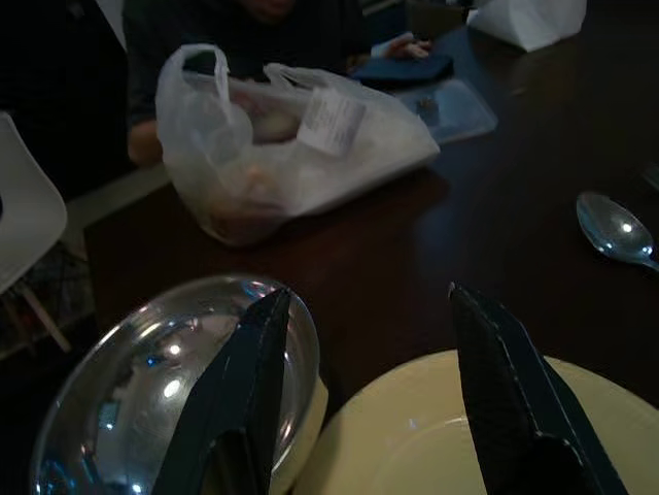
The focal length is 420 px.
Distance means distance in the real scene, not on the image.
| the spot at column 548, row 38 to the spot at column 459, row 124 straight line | 22.8 cm |
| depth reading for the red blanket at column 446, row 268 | No red blanket in view |
